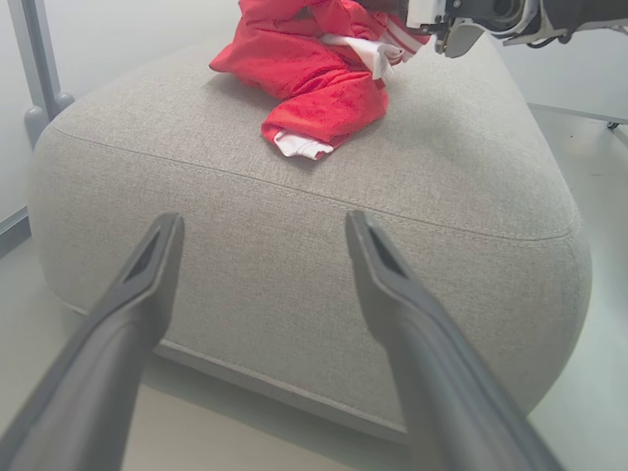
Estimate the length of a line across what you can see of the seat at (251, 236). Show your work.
Actual size ≈ 53.9 cm
Opposite edges: (31, 233), (587, 243)
Apparent size = sqrt((587 - 31)^2 + (243 - 233)^2) = 556 px
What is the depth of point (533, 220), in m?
0.31
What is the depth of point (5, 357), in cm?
55.0
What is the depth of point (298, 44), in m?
0.36
